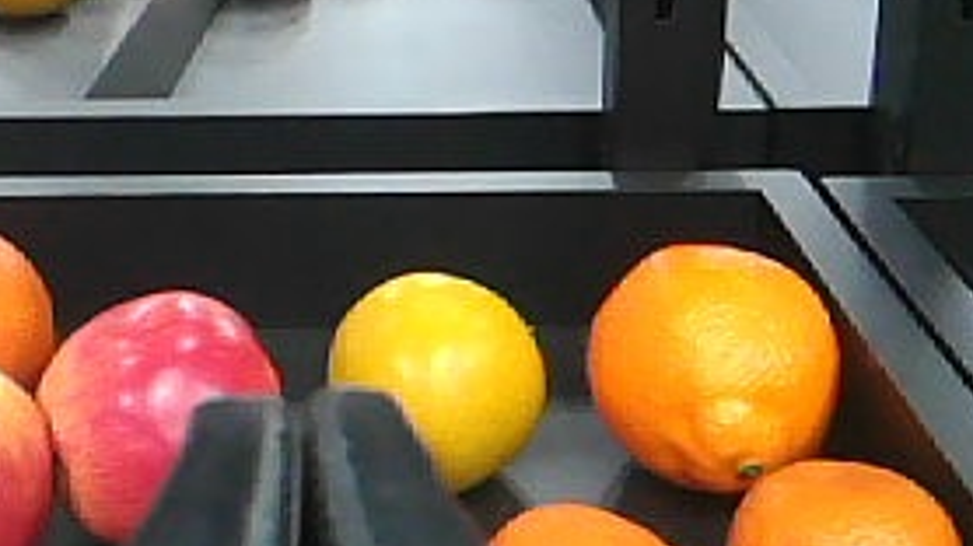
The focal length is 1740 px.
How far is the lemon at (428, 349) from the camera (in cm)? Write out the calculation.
Real span ≈ 7.9 cm
Opposite edges: (368, 295), (526, 438)
Apparent span = √((526 − 368)² + (438 − 295)²) = 213 px
Distance = focal length × real span / apparent span = 1740 × 7.9 / 213 = 64.5 cm
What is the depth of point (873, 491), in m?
0.537
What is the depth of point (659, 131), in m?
0.813
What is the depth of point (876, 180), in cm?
79.5
